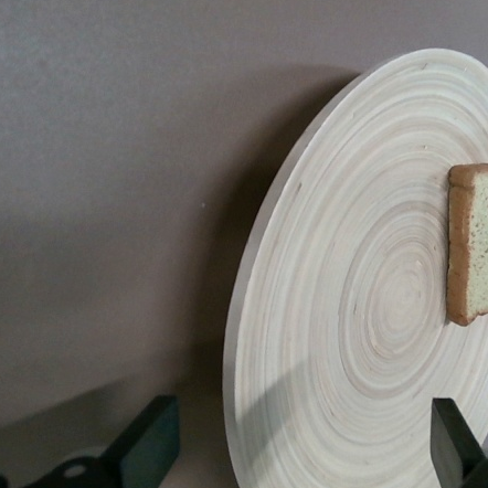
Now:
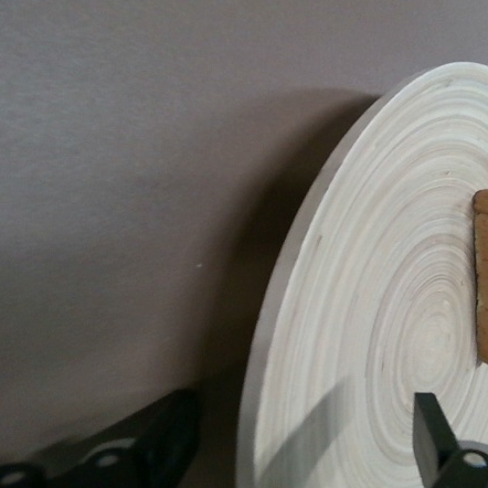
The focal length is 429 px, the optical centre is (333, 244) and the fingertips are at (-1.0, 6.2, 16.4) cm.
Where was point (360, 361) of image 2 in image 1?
[334, 300]
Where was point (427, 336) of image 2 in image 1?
[399, 290]
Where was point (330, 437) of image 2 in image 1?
[303, 361]
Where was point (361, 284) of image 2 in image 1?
[338, 234]
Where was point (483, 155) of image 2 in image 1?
[459, 133]
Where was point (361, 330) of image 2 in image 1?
[336, 274]
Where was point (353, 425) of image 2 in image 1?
[325, 353]
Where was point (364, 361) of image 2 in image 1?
[338, 301]
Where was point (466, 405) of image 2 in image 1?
[432, 357]
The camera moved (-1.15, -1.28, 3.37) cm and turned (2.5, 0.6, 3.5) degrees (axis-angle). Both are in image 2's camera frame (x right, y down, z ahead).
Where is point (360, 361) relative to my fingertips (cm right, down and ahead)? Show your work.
Match in image 1: (334, 300)
Lens distortion: small
Without the rotation = (334, 300) rotated by (-2.5, -0.6, -3.5) degrees = (334, 319)
Disparity in y = 319 - 361 = -42 px
Pixels from centre = 319 - 244 = 75 px
Depth = (focal length * move down - pixels from centre * move ahead) / disparity = (429 * (-1.28) - 75 * 3.37) / (-42) = (-549.12 - 252.75) / (-42) = -801.87 / (-42) = 19.1 cm
Right of the camera = (x - centre x) * depth / focal length = (360 - 333) * 19.1 / 429 = 1.2 cm
Down from the camera = (y - centre y) * depth / focal length = (361 - 244) * 19.1 / 429 = 5.2 cm
From the fingertips = (right, down, depth) - fingertips = (1.2, 5.2, 19.1) - (-1.0, 6.2, 16.4) = (2.2, -1.0, 2.7) cm
Would the fingertips close on that exact spot? no
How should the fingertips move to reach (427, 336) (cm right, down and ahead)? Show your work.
Match in image 1: (399, 290)
Lens distortion: small
Without the rotation = (399, 290) rotated by (-2.5, -0.6, -3.5) degrees = (398, 305)
Disparity in y = 305 - 336 = -31 px
Pixels from centre = 305 - 244 = 61 px
Depth = (focal length * move down - pixels from centre * move ahead) / disparity = (429 * (-1.28) - 61 * 3.37) / (-31) = (-549.12 - 205.57) / (-31) = -754.69 / (-31) = 24.3 cm
Right of the camera = (x - centre x) * depth / focal length = (427 - 333) * 24.3 / 429 = 5.3 cm
Down from the camera = (y - centre y) * depth / focal length = (336 - 244) * 24.3 / 429 = 5.2 cm
From the fingertips = (right, down, depth) - fingertips = (5.3, 5.2, 24.3) - (-1.0, 6.2, 16.4) = (6.3, -1.0, 7.9) cm
Would the fingertips close on that exact spot? no
